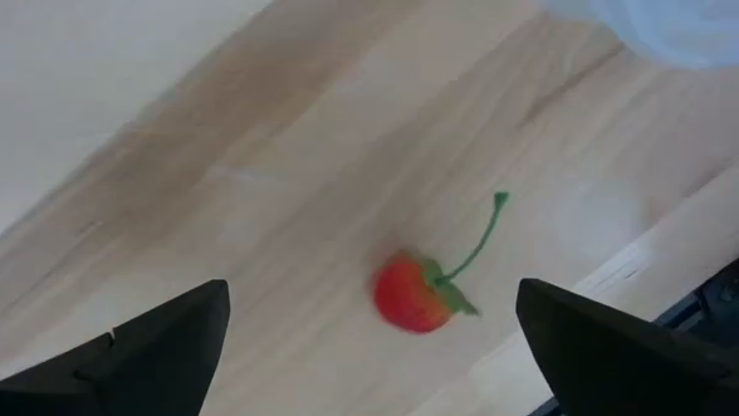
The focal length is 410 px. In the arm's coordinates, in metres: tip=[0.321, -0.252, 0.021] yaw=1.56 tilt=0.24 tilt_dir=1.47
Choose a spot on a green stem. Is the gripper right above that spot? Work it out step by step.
Green stem: pixel (500, 199)
Spot straight below the gripper: (355, 264)
Gap right in the picture ≈ 0.049 m
Gap up in the picture ≈ 0.019 m
Picture right, in the arm's axes = (cos(yaw), sin(yaw)) = (cos(1.56), sin(1.56)) = (0.011, 1.000)
Picture up, in the arm's axes = (-sin(yaw), cos(yaw)) = (-1.000, 0.011)
Move = gap right × picture right + gap up × picture up = 0.049 × (0.011, 1.000) + 0.019 × (-1.000, 0.011) = (-0.018, 0.049) m
New position = tip + move = (0.321, -0.252) + (-0.018, 0.049) = (0.303, -0.203) m
Distance to move = √((-0.018)² + 0.049²) = 0.052 m
Lined up (within 0.02 m)? 0.052 ≥ 0.02, so no
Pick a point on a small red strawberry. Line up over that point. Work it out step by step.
Small red strawberry: pixel (419, 299)
Spot straight below the gripper: (355, 264)
Gap right in the picture ≈ 0.016 m
Gap up in the picture ≈ -0.008 m
Picture right, in the arm's axes = (cos(yaw), sin(yaw)) = (cos(1.56), sin(1.56)) = (0.011, 1.000)
Picture up, in the arm's axes = (-sin(yaw), cos(yaw)) = (-1.000, 0.011)
Move = gap right × picture right + gap up × picture up = 0.016 × (0.011, 1.000) + (-0.008) × (-1.000, 0.011) = (0.008, 0.016) m
New position = tip + move = (0.321, -0.252) + (0.008, 0.016) = (0.329, -0.236) m
Distance to move = √(0.008² + 0.016²) = 0.018 m
Lined up before the move (within 0.02 m)? 0.018 < 0.02, so yes
